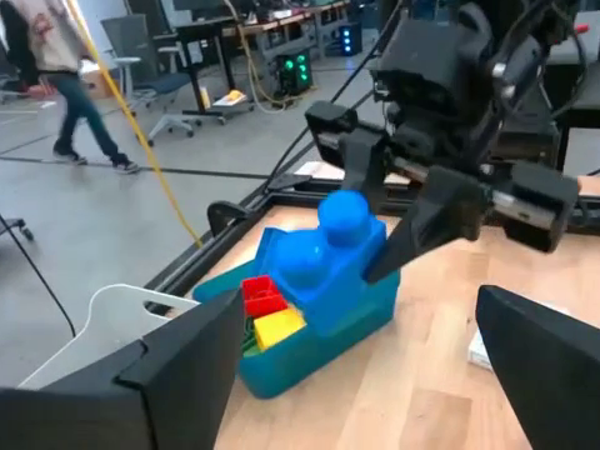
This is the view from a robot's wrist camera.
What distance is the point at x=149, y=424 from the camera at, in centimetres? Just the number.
6
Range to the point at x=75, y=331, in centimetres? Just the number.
178
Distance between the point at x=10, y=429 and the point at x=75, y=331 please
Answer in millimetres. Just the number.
2028
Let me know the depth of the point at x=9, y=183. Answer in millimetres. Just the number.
3632
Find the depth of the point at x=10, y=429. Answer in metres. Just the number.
0.04
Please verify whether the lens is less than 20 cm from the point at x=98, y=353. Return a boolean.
False
